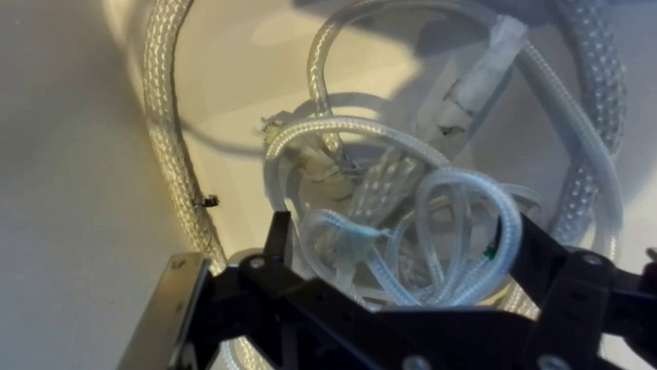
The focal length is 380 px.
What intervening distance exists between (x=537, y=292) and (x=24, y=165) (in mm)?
197

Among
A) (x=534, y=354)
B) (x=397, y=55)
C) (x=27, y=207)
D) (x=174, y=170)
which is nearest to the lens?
(x=534, y=354)

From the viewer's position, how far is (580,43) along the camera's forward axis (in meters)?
0.150

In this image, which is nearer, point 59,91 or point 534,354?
point 534,354

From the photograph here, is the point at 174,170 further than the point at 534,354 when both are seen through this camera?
Yes

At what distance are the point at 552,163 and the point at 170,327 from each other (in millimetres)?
171

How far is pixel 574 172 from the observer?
172 mm

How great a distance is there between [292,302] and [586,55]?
5.90 inches

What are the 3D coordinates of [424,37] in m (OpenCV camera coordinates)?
(0.044, -0.068, 0.172)

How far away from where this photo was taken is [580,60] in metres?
0.153

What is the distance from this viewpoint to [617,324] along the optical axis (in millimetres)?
105

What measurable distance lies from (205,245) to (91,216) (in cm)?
6.5

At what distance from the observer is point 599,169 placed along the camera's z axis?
0.536 ft

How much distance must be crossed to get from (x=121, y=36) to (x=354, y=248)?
0.166m

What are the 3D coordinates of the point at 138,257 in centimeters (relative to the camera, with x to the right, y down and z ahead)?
(-9.8, 3.7, 19.5)

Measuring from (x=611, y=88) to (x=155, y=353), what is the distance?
0.184m

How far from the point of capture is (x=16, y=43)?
0.507 feet

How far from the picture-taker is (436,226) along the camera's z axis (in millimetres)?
189

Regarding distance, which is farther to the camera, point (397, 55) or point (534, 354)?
point (397, 55)

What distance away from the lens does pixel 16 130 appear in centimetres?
14.9

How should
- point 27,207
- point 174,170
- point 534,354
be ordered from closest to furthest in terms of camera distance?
point 534,354
point 27,207
point 174,170

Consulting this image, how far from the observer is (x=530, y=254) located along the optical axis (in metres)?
0.130

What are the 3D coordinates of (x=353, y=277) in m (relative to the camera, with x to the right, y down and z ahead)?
(0.013, 0.047, 0.192)
